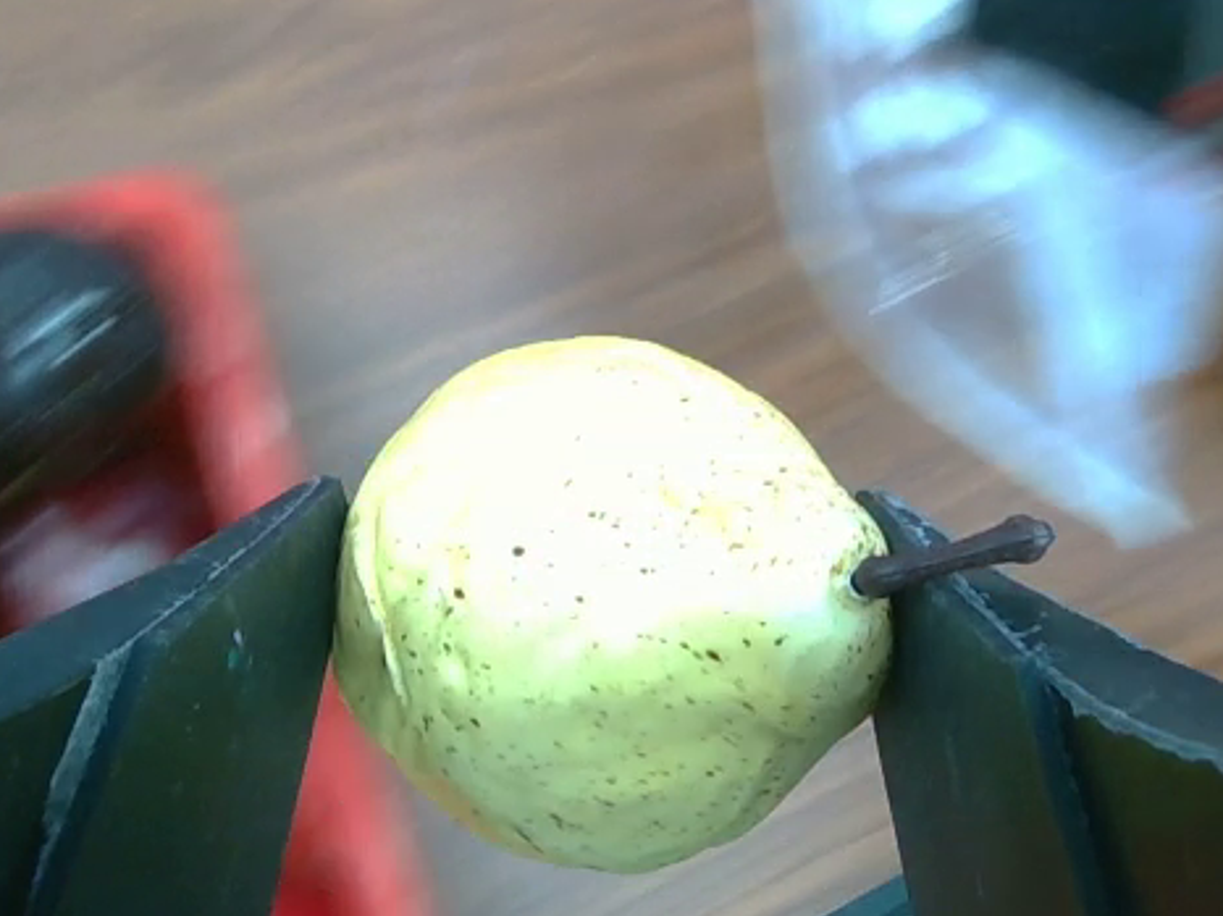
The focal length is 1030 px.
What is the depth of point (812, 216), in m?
0.428
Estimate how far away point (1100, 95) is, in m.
0.219
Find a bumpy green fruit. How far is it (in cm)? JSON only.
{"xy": [604, 639], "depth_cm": 11.1}
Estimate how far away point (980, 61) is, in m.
0.248
